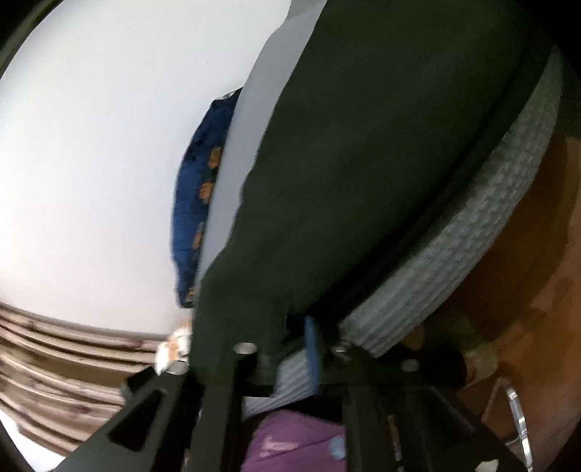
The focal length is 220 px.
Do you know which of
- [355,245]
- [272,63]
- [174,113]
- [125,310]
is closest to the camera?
[355,245]

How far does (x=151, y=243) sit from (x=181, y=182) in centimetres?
34.8

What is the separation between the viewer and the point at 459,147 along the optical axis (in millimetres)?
76

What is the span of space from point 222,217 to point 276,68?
11.53 inches

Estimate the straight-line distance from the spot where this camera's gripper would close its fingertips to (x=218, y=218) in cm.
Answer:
39.4

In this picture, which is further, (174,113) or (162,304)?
(162,304)

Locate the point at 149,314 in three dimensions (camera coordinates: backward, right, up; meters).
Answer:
(-1.050, -0.787, -0.384)

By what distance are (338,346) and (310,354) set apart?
1.2 centimetres

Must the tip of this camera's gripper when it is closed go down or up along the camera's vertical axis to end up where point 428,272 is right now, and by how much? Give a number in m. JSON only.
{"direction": "up", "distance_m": 0.025}

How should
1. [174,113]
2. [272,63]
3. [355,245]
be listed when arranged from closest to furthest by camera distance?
[355,245], [272,63], [174,113]

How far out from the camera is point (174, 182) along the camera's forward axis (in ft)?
2.087

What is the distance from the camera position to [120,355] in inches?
37.05

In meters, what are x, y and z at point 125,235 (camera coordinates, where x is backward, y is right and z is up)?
(-0.702, -0.633, 0.043)

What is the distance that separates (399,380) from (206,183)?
619 mm

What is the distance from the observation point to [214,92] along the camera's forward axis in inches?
18.98

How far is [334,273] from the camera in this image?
12.0cm

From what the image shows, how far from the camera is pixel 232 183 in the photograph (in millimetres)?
389

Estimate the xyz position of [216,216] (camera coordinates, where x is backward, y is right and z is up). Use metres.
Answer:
(-0.499, -0.169, 0.070)

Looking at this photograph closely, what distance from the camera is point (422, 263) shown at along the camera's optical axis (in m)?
0.085

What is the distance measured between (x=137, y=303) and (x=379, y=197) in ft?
4.089

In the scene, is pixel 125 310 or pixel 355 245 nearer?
pixel 355 245

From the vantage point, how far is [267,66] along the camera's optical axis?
31.4cm

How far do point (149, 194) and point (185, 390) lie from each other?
0.754 m

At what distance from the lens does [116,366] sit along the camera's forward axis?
0.869 meters

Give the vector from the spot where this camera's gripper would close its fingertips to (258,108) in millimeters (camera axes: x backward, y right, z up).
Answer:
(-187, -52, 263)

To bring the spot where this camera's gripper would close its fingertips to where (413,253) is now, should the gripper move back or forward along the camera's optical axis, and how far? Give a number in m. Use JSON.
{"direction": "back", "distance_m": 0.041}
